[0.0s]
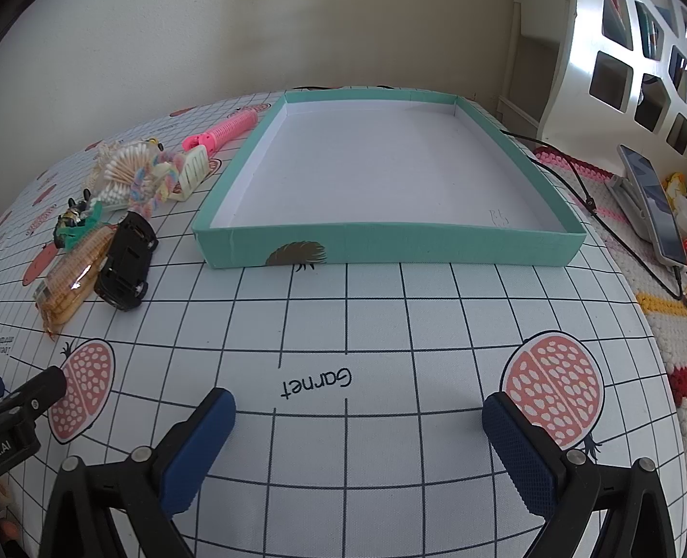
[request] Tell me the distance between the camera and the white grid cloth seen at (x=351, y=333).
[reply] 0.134 meters.
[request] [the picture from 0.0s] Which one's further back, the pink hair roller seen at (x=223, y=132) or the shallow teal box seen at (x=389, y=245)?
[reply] The pink hair roller.
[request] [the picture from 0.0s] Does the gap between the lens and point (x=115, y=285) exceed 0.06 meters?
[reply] Yes.
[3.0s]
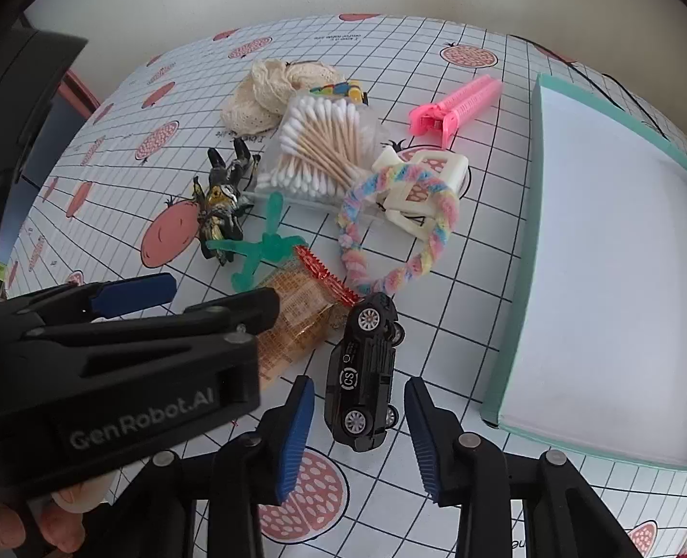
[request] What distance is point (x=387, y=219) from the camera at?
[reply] 0.177 meters.
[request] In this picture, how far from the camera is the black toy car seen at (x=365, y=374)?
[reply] 0.121 meters.
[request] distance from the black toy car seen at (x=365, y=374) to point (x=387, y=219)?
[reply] 0.096 meters.
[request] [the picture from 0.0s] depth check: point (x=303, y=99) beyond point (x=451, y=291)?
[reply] Yes.
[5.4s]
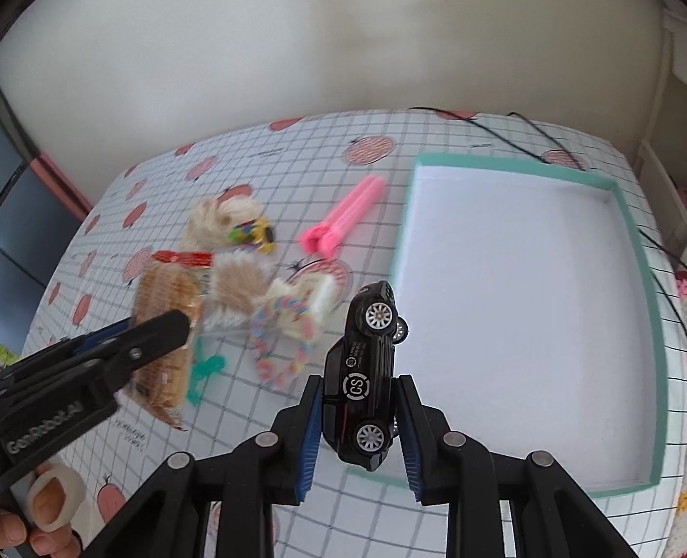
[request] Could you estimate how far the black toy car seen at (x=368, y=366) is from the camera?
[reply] 0.101 meters.
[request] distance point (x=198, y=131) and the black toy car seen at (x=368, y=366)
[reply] 0.789 meters.
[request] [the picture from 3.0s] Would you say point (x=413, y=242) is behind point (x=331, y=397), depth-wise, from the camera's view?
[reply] Yes.
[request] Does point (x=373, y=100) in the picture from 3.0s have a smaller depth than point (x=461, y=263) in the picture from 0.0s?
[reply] No.
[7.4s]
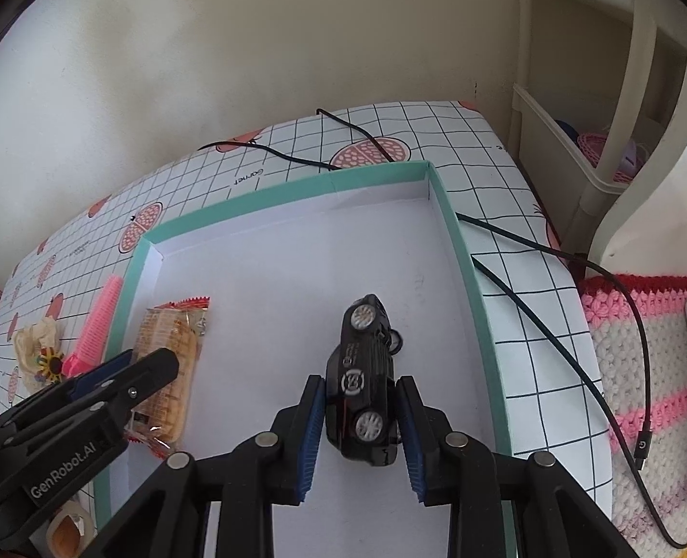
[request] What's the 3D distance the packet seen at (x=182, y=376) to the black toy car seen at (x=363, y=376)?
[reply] 0.113 meters.
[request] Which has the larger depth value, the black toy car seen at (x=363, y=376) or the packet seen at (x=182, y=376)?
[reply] The packet.
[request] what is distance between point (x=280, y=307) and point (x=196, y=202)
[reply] 0.174 meters.
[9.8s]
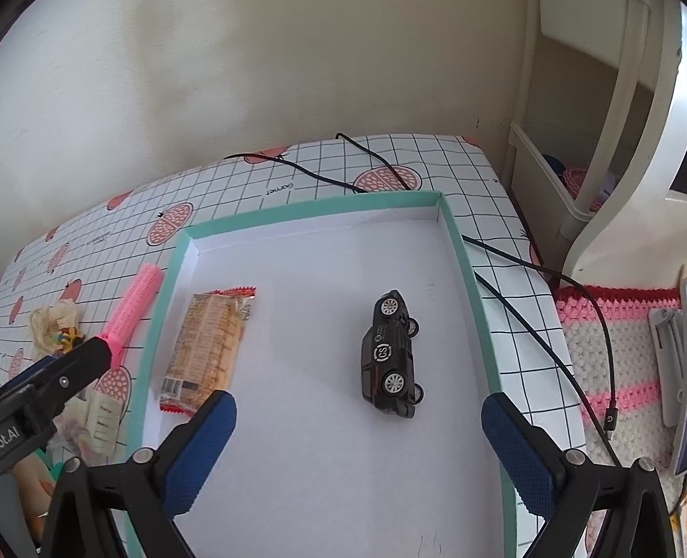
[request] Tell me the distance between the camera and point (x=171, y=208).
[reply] 0.335 meters.
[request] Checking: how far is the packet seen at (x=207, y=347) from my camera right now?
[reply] 0.175 meters.
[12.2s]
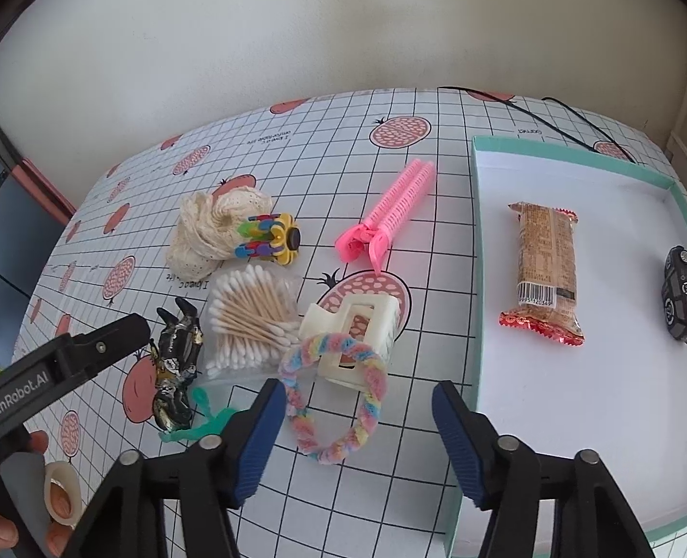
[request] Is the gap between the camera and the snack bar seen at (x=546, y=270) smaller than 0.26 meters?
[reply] Yes.
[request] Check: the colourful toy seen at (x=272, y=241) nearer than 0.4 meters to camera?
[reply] Yes.
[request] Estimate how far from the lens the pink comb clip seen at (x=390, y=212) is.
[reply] 0.199 meters.
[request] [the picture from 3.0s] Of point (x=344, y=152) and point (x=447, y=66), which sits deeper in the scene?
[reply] Point (x=447, y=66).
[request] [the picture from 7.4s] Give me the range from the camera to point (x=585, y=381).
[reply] 0.108 meters.
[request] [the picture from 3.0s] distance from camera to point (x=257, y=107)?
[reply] 0.222 meters.
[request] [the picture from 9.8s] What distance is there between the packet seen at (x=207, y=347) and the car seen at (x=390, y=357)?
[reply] 0.117 meters.
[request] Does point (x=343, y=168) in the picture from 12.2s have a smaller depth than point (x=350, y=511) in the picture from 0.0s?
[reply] No.
